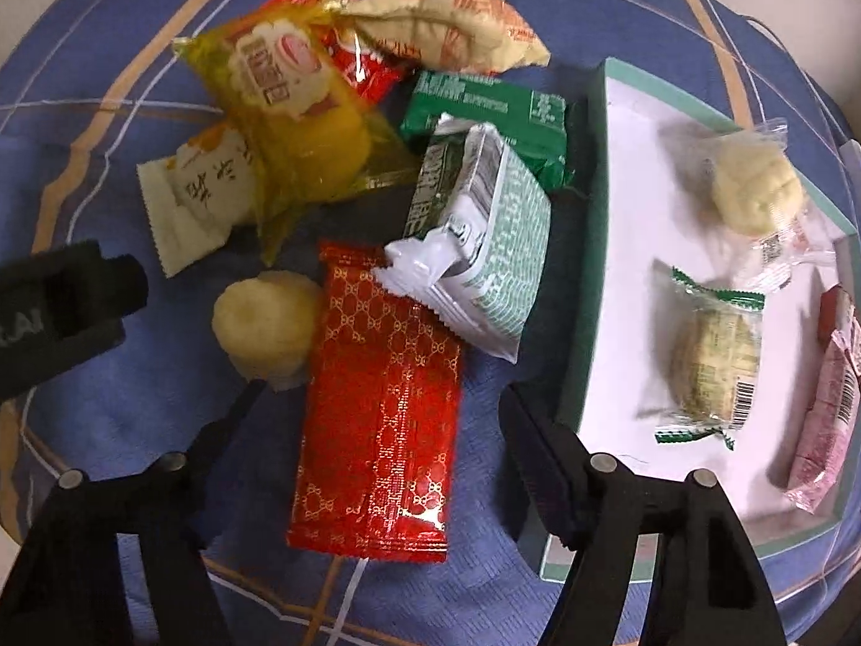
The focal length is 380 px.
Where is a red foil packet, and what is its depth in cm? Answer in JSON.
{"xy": [371, 491], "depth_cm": 11.8}
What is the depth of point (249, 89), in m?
0.11
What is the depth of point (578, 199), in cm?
15.4
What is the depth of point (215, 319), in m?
0.12
